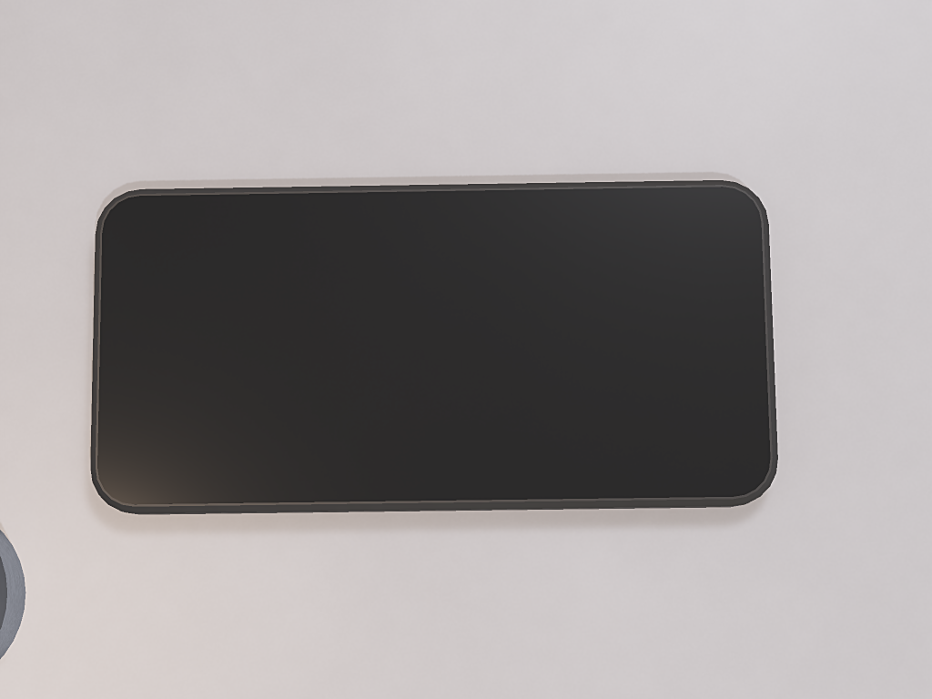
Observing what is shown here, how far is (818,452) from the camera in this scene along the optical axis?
38.7cm

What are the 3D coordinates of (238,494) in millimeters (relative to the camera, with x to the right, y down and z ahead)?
(-51, 33, 379)

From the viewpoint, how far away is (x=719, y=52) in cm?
40.1

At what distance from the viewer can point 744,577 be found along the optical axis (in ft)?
1.256

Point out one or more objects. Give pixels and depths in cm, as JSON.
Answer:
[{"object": "phone", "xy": [433, 348], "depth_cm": 38.3}]

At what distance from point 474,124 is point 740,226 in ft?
0.220

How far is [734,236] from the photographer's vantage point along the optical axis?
1.267ft

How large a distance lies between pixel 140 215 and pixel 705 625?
0.160 meters

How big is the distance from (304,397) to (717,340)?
0.095 meters

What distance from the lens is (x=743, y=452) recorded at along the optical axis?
379 mm

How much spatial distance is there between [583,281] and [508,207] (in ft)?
0.080

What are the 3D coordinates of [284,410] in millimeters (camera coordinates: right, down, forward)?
(-41, 14, 382)

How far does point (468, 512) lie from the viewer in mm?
386

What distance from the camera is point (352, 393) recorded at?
38.2 cm

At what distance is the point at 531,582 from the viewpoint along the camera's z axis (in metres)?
0.384
